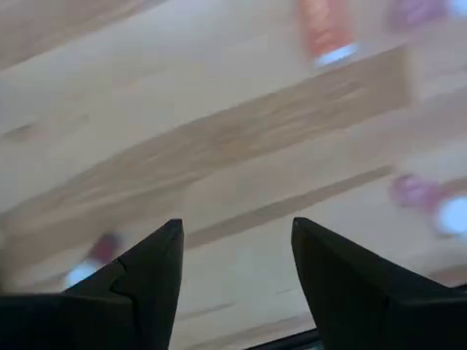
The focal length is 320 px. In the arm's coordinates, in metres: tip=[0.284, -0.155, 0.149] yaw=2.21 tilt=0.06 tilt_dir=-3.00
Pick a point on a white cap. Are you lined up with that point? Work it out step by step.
White cap: at (461, 217)
Going straight down, the gripper lands at: (215, 146)
Gap right in the picture: about 0.219 m
Gap up in the picture: about -0.066 m
Picture right, in the arm's axes = (cos(yaw), sin(yaw)) = (cos(2.21), sin(2.21)) = (-0.597, 0.803)
Picture up, in the arm's axes = (-sin(yaw), cos(yaw)) = (-0.803, -0.597)
Move = gap right * picture right + gap up * picture up = 0.219 * (-0.597, 0.803) + (-0.066) * (-0.803, -0.597) = (-0.078, 0.215) m
New position = tip + move = (0.284, -0.155) + (-0.078, 0.215) = (0.206, 0.060) m
Distance to move = sqrt((-0.078)^2 + 0.215^2) = 0.229 m
Lined up (within 0.02 m)? 0.229 >= 0.02, so no
